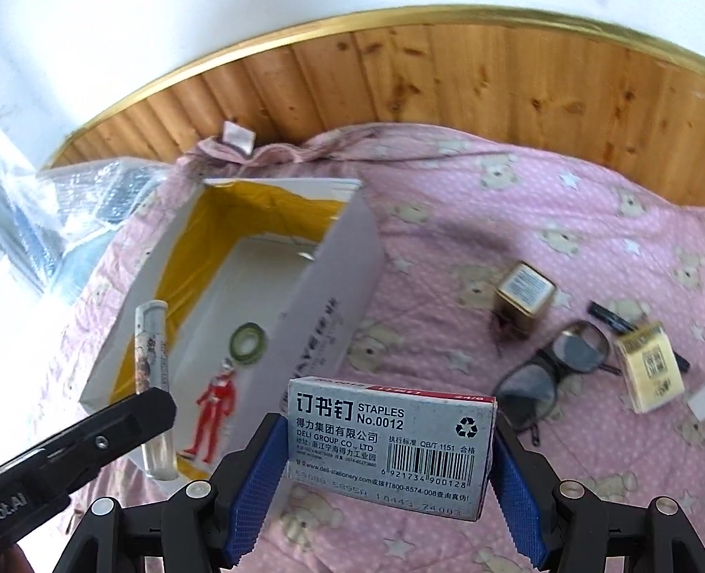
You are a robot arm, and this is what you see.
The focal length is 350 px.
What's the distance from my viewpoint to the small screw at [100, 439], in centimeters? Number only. 9.3
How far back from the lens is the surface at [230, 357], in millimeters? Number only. 389
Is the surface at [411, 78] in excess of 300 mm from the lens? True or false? true
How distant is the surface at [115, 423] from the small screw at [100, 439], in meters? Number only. 0.009
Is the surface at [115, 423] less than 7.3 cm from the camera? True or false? false
